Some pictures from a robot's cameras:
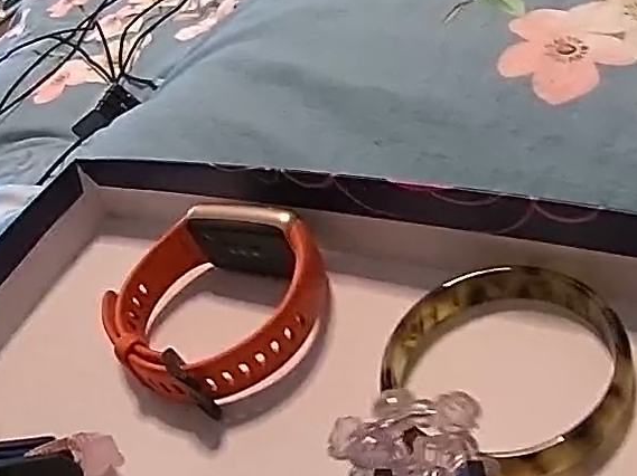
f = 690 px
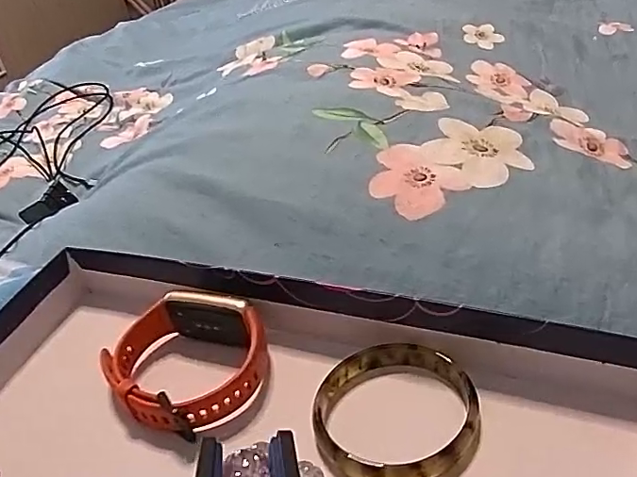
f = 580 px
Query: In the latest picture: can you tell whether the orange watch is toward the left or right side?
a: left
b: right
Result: a: left
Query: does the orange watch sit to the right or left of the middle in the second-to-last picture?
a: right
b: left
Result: b: left
